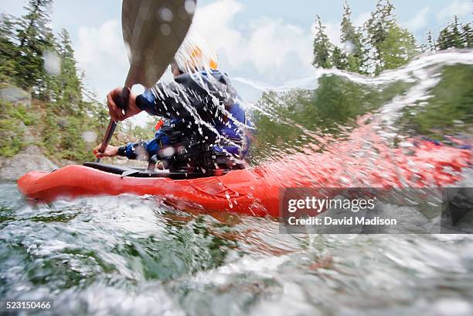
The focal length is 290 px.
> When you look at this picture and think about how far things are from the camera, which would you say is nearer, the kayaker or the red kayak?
red kayak
